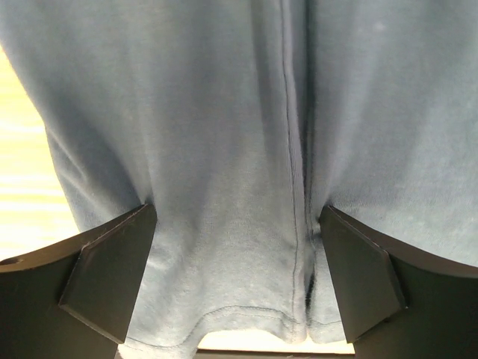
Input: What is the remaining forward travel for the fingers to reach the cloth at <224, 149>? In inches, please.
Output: 0.5
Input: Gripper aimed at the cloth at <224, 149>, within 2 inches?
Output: yes
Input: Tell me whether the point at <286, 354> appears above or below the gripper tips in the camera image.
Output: below
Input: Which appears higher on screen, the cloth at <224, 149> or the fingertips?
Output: the cloth at <224, 149>
